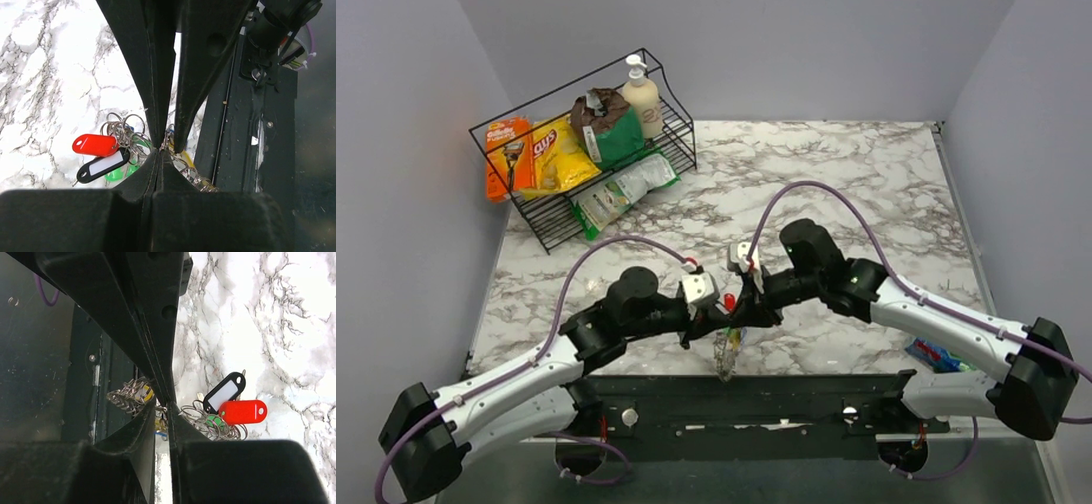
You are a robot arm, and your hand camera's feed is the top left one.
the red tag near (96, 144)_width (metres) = 0.02
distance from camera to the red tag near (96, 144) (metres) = 0.18
